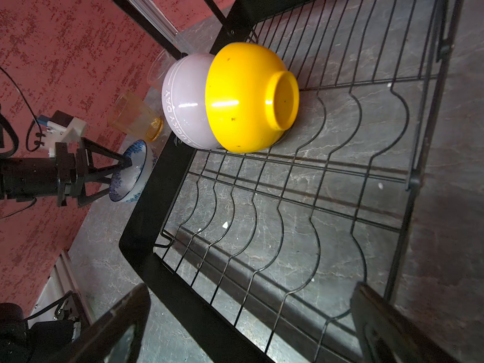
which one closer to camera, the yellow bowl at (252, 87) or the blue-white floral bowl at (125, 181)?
The yellow bowl is closer.
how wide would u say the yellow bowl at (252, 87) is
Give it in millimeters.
About 96 mm across.
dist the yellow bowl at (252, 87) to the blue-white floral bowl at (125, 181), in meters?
They're about 0.355 m apart.
